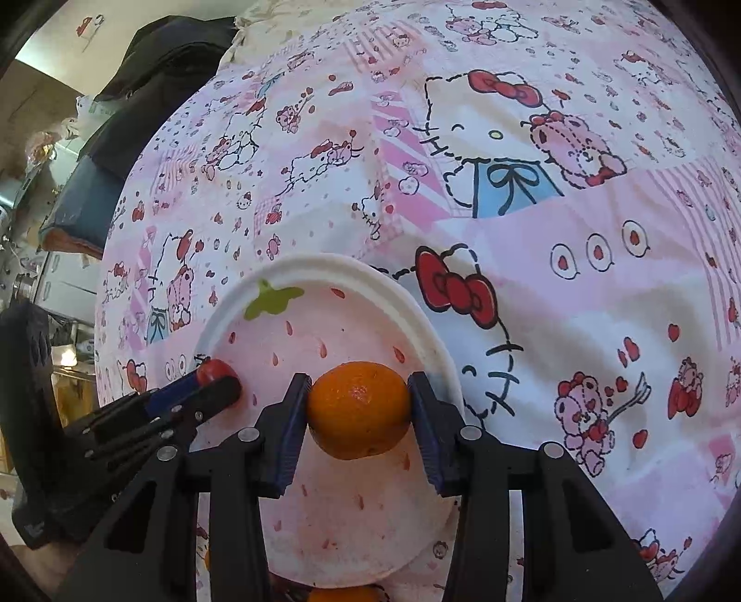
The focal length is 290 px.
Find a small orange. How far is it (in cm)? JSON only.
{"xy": [359, 410], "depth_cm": 9.1}
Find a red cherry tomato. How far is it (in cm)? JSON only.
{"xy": [209, 371], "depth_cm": 16.4}
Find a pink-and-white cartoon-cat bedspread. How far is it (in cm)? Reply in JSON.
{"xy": [538, 168], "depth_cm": 11.5}
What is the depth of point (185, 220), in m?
0.273
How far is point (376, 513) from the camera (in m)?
0.123
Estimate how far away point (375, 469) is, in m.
0.133
